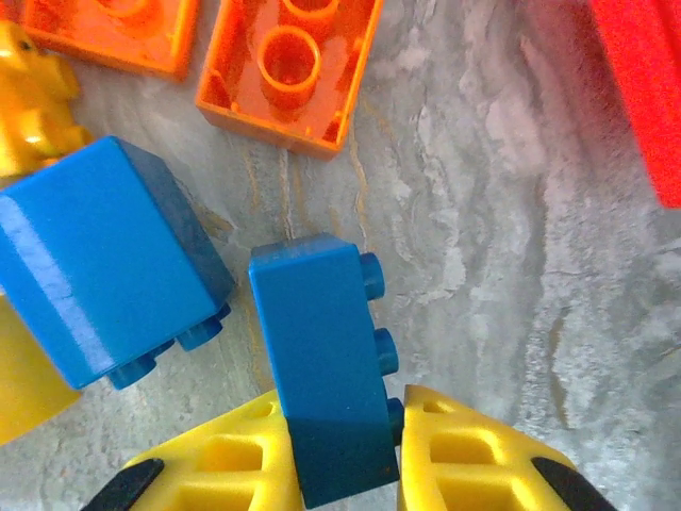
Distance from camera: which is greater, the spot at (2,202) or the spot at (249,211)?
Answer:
the spot at (249,211)
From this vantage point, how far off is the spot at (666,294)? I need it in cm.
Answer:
approximately 13.3 cm
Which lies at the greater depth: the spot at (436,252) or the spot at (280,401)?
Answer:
the spot at (436,252)
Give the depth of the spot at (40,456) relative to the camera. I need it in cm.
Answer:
approximately 10.9 cm
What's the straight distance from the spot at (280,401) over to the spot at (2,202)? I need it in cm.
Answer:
approximately 6.3 cm
